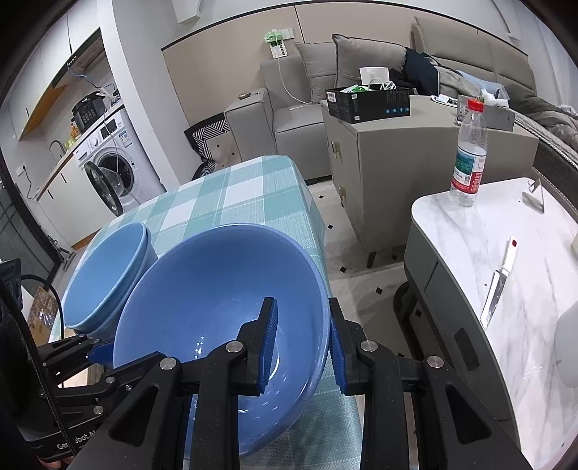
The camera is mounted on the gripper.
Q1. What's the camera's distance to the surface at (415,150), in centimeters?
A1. Approximately 40.4 centimeters.

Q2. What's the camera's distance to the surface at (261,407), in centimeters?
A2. Approximately 12.4 centimeters.

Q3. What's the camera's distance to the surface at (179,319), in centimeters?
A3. Approximately 17.3 centimeters.

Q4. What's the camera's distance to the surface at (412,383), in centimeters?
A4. Approximately 6.2 centimeters.

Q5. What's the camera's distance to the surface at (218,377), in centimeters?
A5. Approximately 6.1 centimeters.

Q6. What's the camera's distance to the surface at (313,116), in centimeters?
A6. Approximately 96.7 centimeters.

